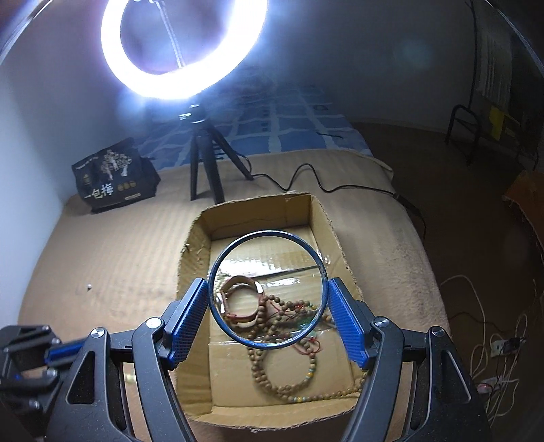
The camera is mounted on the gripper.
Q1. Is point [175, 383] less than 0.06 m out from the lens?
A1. no

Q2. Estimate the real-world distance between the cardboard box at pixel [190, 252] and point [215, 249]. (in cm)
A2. 5.7 cm

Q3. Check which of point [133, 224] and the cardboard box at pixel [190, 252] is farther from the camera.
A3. point [133, 224]

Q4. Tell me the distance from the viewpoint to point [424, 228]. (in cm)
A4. 67.0 cm

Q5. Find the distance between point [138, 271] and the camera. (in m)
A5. 0.299 m

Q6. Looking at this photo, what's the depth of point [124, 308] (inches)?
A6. 9.9 in

